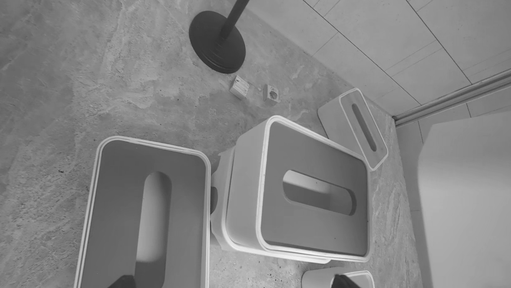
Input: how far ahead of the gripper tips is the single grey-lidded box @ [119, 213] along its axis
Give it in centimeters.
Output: 10.1
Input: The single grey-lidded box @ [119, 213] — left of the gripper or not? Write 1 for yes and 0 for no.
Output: 1
